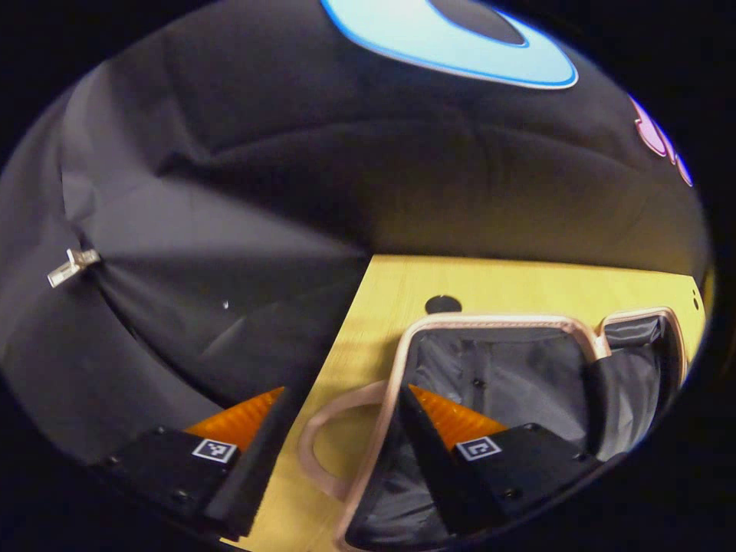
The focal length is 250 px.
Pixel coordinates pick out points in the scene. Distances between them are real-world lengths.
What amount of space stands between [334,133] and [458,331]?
278mm

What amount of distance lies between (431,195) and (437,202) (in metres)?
0.015

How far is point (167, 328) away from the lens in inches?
12.09

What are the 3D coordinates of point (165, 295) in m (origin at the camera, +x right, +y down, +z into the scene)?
(-0.321, 0.034, 0.299)

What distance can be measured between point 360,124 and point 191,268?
1.099 feet

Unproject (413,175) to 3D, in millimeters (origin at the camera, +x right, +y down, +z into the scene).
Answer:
(55, -134, 266)

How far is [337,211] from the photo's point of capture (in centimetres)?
33.0

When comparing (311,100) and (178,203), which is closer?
(311,100)

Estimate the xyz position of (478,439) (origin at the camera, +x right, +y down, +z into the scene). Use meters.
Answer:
(0.042, 0.067, 0.065)

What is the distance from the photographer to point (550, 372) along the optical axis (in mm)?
185

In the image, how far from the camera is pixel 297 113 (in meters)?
0.214

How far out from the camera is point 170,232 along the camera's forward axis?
276mm

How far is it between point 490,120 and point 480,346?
10.74 inches

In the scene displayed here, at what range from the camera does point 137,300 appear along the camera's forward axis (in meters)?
0.263

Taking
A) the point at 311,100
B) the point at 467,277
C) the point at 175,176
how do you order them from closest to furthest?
the point at 311,100
the point at 175,176
the point at 467,277

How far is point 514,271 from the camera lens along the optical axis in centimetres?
37.2

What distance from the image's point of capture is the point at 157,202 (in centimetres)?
24.5

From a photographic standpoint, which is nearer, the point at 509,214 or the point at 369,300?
the point at 509,214

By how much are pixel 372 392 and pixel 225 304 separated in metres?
0.318

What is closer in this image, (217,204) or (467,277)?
(217,204)

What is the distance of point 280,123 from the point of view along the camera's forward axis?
0.735 feet

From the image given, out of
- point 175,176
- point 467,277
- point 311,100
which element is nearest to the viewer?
point 311,100

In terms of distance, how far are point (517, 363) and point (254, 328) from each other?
42.8 centimetres
